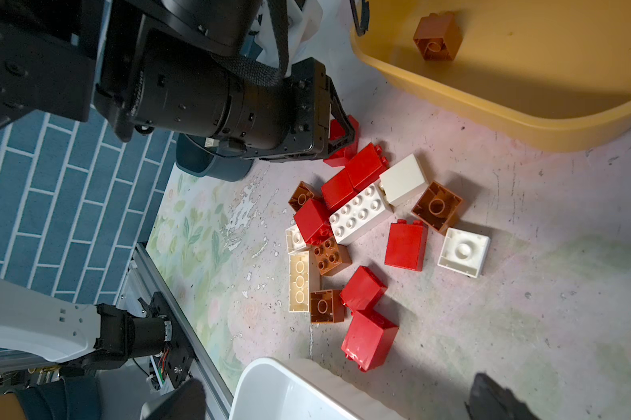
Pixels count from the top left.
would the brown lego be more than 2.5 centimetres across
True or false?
True.

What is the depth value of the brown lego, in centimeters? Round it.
24 centimetres.

